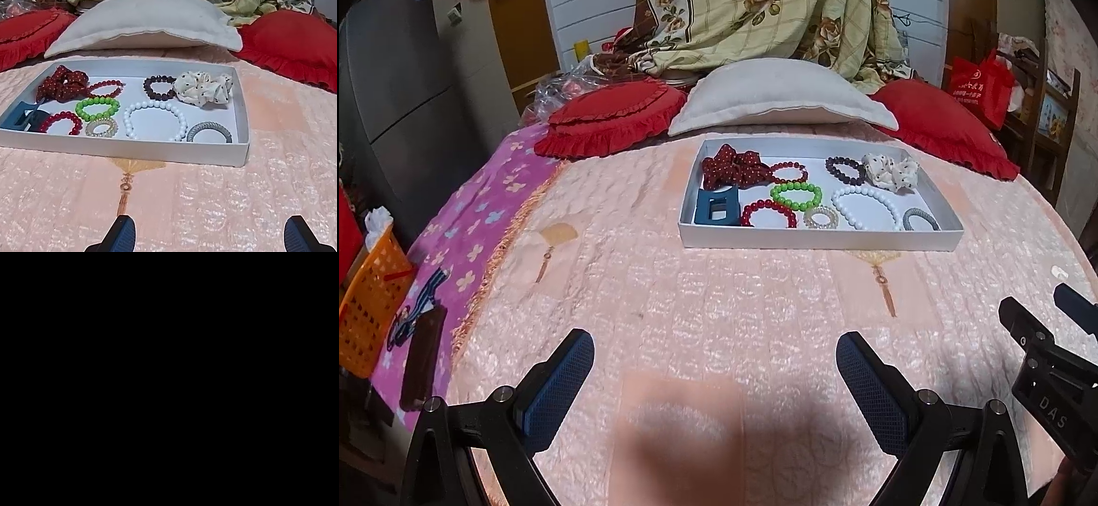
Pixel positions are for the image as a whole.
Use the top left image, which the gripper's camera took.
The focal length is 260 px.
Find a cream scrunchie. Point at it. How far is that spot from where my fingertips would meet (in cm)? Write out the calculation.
Where the fingertips would meet: at (207, 224), depth ≈ 12.9 cm
Cream scrunchie: at (205, 89), depth ≈ 34.4 cm
Forward = object depth - fingertip depth = 34.4 - 12.9 = 21.5 cm
Right of the fingertips ≈ 0.0 cm
Down from the fingertips ≈ -12.4 cm
Total distance = √(forward² + right² + down²) = √(21.5² + 0.0² + (-12.4)²) = 24.8 cm
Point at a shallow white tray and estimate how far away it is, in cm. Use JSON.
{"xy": [119, 152], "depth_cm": 27.8}
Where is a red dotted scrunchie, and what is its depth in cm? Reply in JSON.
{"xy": [62, 84], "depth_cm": 35.8}
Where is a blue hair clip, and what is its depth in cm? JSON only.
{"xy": [27, 114], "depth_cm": 30.8}
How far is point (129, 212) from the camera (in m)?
0.235
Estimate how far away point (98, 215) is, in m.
0.228
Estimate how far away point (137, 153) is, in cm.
27.9
